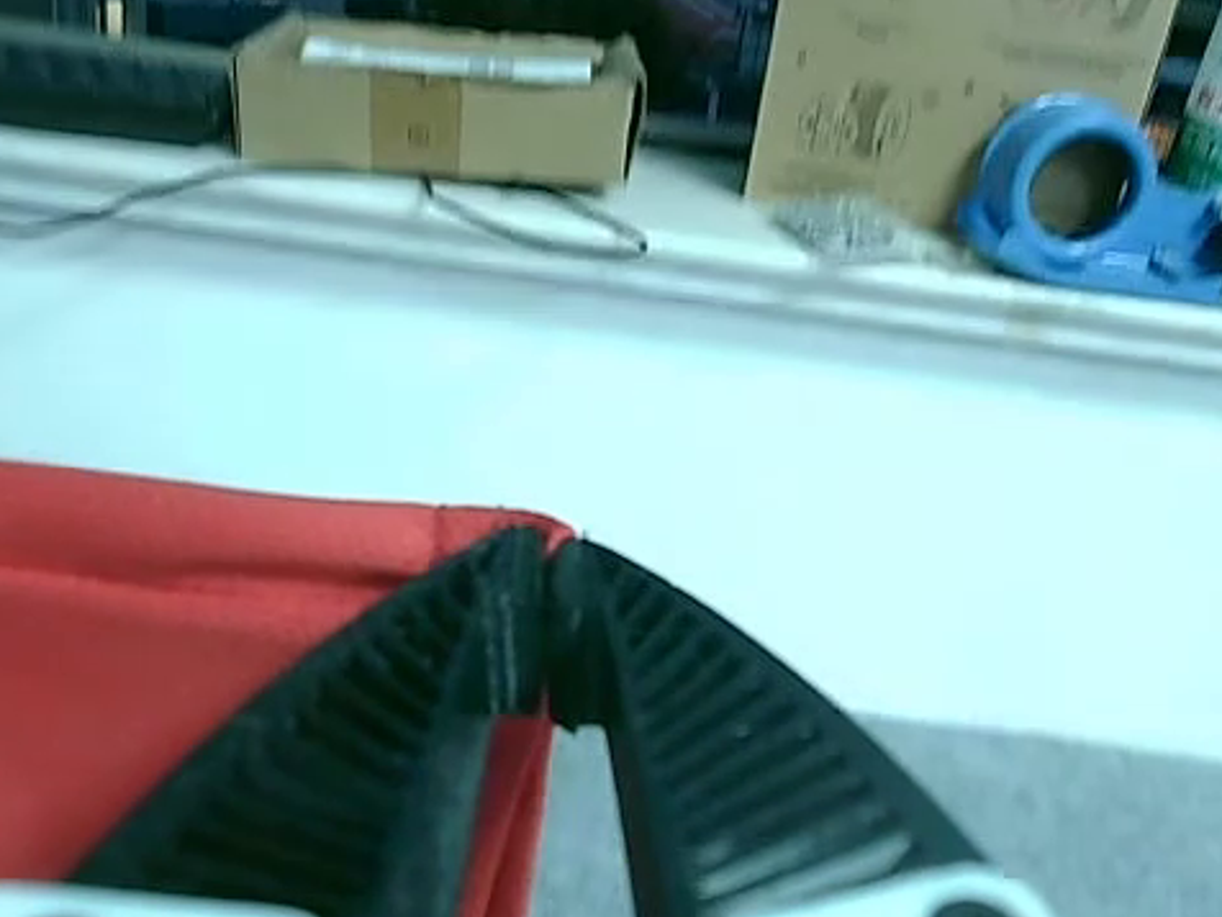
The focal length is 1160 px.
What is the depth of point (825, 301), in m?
0.556
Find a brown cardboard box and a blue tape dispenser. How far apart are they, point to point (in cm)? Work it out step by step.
Brown cardboard box: at (435, 93), depth ≈ 55.9 cm
Blue tape dispenser: at (1125, 201), depth ≈ 55.5 cm
Gap in the image plane ≈ 33.3 cm
Depth gap = 55.9 − 55.5 = 0.4 cm
Straight-line distance = √(gap in the image plane² + depth gap²) = √(33.3² + 0.4²) = 33.3 cm
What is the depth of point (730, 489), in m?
0.604
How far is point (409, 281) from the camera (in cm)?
57.1
